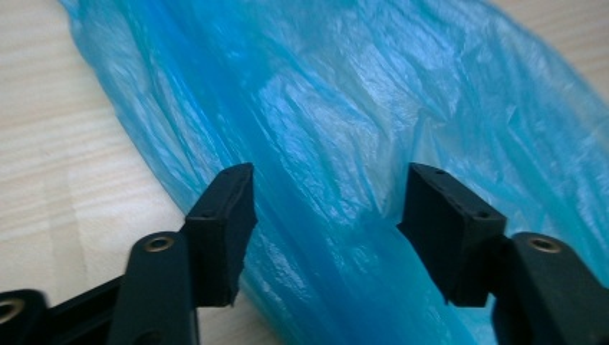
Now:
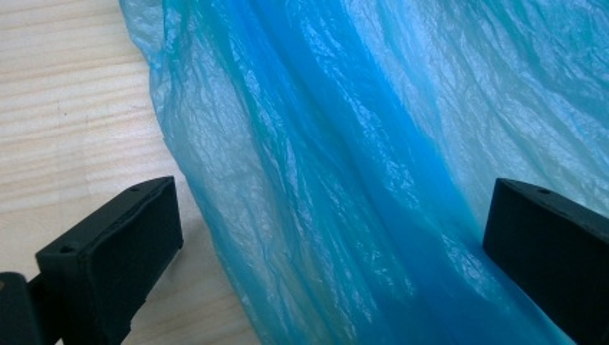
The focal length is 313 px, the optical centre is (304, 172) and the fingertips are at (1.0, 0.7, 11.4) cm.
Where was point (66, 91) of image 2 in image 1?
[46, 134]
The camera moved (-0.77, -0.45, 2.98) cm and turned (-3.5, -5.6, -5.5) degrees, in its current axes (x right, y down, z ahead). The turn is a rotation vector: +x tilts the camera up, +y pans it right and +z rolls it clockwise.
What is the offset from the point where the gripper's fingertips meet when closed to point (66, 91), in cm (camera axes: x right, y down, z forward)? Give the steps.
Same point in image 1: (46, 134)
Lens distortion: small
With the camera's turn undone = (46, 134) rotated by (3.5, 5.6, 5.5) degrees = (96, 96)
Shift in x = 96 − 66 = 30 px
Pixels from centre = 96 − 304 = -208 px
Depth = (focal length × move right − pixels from centre × move ahead) ÷ shift = (313 × (-0.77) − (-208) × 2.98) ÷ 30 = (-241.01 − (-619.84)) ÷ 30 = 378.83 ÷ 30 = 12.6 cm
Right of the camera = (x − centre x) × depth ÷ focal length = (66 − 304) × 12.6 ÷ 313 = -9.6 cm
Down from the camera = (y − centre y) × depth ÷ focal length = (91 − 172) × 12.6 ÷ 313 = -3.3 cm
From the fingertips = (right, down, depth) − fingertips = (-9.6, -3.3, 12.6) − (1.0, 0.7, 11.4) = (-10.6, -4.0, 1.2) cm
Between the fingers? no
